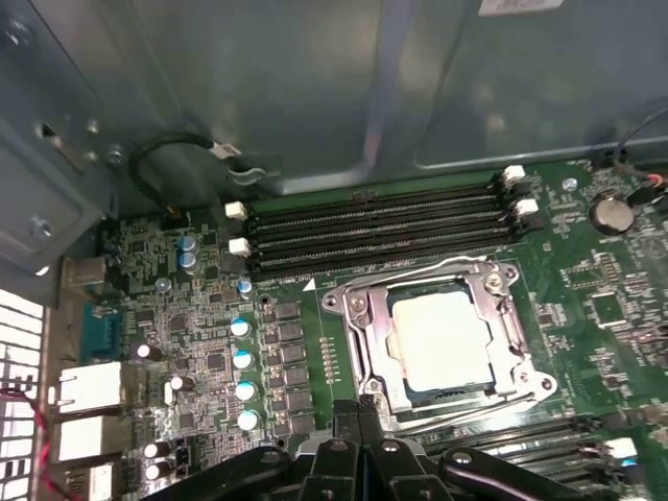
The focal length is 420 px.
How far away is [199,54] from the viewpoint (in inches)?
5.52

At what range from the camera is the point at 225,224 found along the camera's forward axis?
0.723 ft

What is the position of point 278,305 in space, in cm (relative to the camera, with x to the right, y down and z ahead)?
(-2.6, 2.4, 20.1)

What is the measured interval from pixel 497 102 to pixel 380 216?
0.254 feet

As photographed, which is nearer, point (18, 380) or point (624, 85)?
point (18, 380)

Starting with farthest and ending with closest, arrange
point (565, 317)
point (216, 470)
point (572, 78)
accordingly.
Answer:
point (565, 317) → point (572, 78) → point (216, 470)

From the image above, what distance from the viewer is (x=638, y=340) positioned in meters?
0.20

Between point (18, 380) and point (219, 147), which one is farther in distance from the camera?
point (219, 147)

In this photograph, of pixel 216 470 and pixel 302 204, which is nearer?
pixel 216 470

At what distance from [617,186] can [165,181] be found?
0.25 m

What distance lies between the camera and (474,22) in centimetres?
14.3

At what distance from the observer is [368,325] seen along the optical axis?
0.20 m

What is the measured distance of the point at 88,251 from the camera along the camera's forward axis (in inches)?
7.93

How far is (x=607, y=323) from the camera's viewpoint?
0.677 ft

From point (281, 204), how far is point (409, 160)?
2.85 inches

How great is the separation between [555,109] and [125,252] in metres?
0.23

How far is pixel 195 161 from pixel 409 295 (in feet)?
0.39

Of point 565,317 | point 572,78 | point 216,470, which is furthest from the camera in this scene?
point 565,317

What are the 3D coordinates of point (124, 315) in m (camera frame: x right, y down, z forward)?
(-0.101, 0.030, 0.201)

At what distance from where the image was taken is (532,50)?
160 millimetres

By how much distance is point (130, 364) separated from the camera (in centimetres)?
17.7

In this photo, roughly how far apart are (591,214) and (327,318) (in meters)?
0.16

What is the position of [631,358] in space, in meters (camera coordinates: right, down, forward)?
(0.147, 0.051, 0.200)
